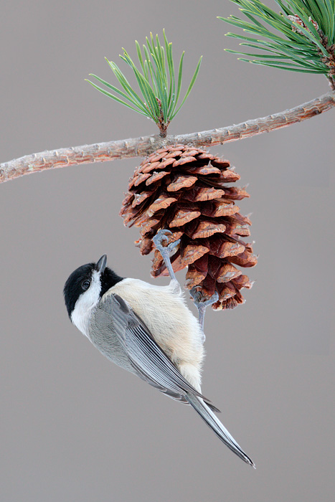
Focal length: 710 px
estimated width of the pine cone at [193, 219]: 2.0 in
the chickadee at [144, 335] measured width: 1.9 in
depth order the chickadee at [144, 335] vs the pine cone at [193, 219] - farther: the chickadee
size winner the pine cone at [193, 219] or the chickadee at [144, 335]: the chickadee
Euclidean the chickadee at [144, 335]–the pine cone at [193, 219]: 3.1 in
